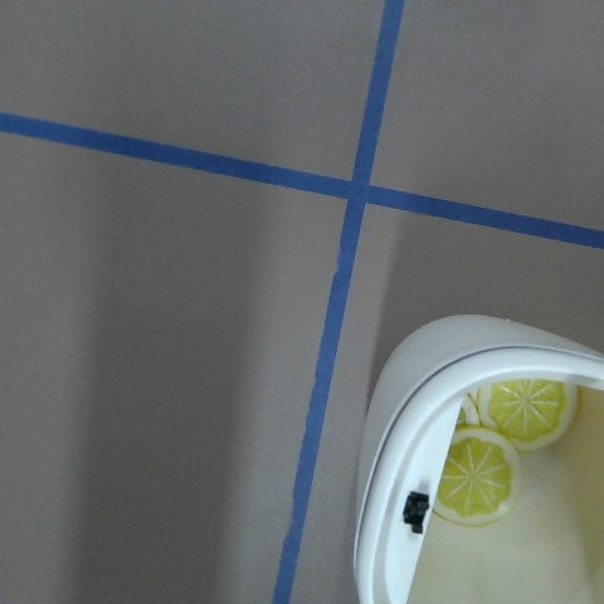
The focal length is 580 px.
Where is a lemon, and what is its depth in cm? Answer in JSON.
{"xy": [481, 478], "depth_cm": 33.3}
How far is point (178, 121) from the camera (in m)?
0.313
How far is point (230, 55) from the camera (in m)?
0.310
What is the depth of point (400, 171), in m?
0.322
